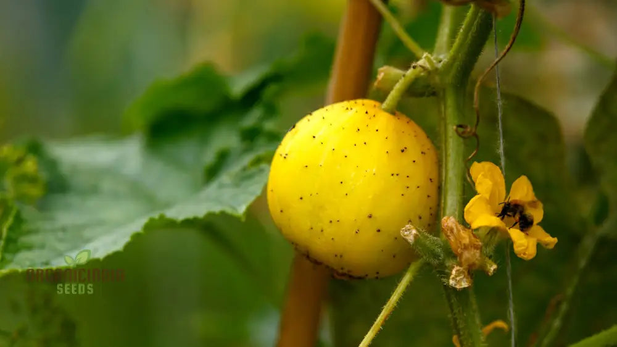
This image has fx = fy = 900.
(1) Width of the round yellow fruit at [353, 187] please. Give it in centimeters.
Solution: 7.1 cm
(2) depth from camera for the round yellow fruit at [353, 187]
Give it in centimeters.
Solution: 36.9 cm
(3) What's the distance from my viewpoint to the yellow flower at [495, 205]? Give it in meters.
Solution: 0.366 m
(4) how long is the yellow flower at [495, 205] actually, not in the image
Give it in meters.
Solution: 0.045 m
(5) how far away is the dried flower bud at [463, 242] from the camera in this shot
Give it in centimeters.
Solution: 34.8 cm
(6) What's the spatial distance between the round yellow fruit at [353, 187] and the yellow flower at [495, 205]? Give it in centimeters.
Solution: 5.8 cm
